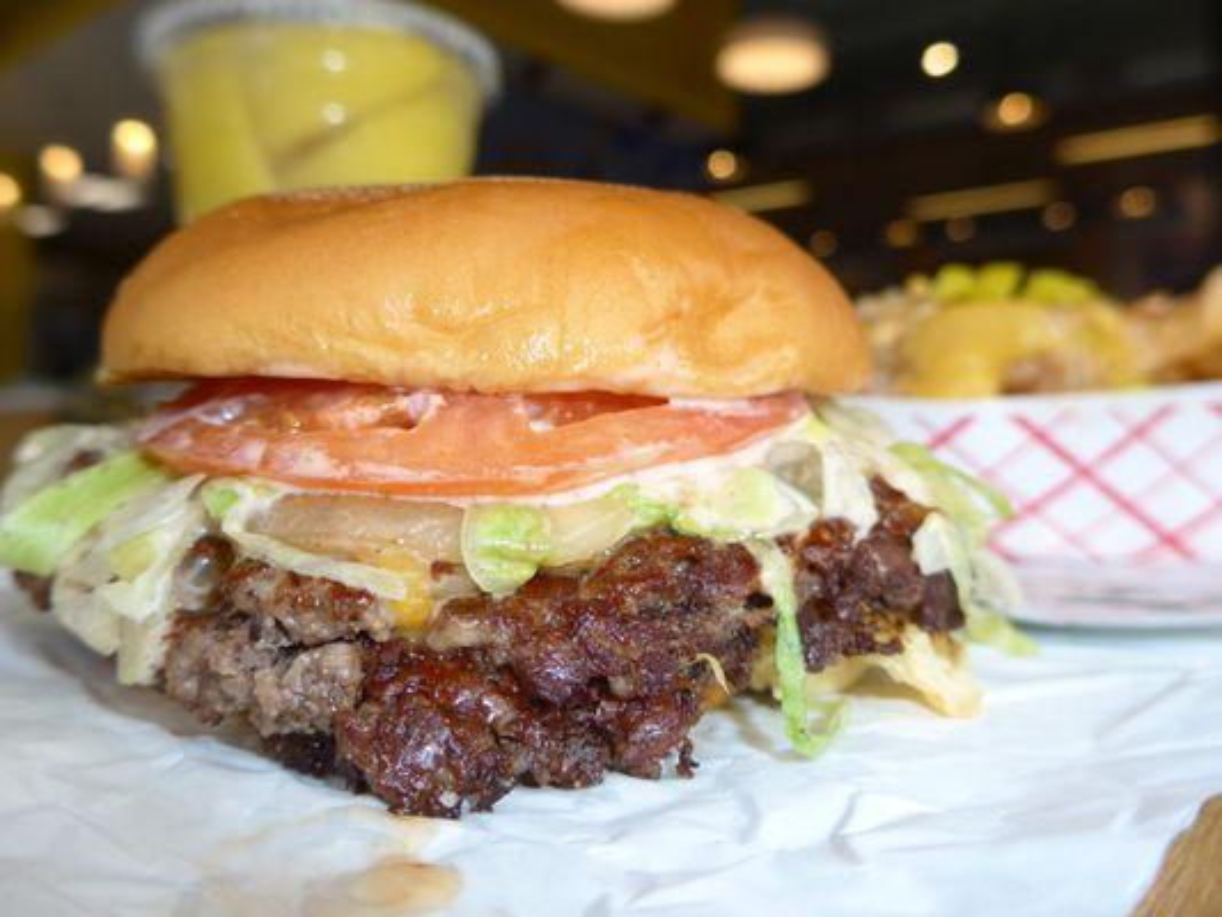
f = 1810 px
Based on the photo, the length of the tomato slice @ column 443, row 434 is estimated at 9.4 centimeters.
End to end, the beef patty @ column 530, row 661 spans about 10.5 centimeters.
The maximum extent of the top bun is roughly 10.3 centimeters.
